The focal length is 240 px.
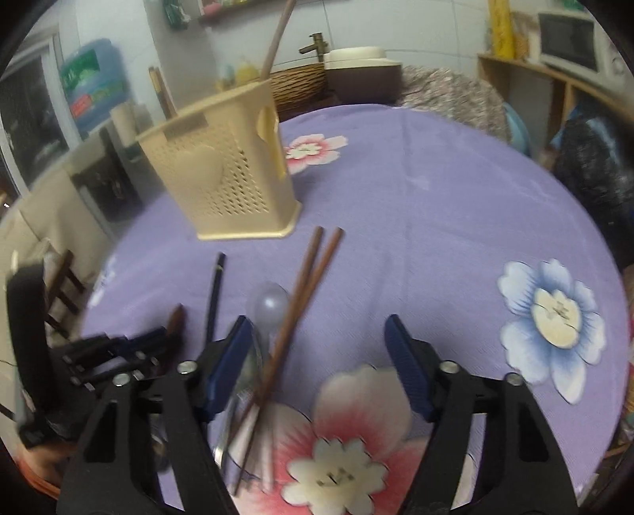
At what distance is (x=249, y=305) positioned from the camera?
20.5 centimetres

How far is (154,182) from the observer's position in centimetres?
82.6

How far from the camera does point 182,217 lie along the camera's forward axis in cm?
33.7

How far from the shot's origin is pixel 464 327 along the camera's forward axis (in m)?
0.15

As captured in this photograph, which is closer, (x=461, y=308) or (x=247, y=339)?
(x=247, y=339)

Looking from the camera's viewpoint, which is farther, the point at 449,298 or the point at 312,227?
the point at 312,227

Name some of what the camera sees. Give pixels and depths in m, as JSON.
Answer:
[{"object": "brown chopsticks", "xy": [312, 273], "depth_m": 0.215}]

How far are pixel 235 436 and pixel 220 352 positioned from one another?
102 mm

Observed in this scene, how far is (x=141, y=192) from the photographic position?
0.76 metres

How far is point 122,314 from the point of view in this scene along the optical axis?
0.22m

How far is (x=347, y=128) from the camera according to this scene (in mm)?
437

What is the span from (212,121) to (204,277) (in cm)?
15.6

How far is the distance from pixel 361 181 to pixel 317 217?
0.271 ft

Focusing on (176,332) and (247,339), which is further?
(176,332)

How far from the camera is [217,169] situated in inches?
7.88

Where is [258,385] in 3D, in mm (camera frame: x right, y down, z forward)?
(-42, 92, 153)

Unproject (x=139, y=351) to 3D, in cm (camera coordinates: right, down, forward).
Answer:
(-13.7, 7.4, 14.0)

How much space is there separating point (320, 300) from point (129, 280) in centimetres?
27.2
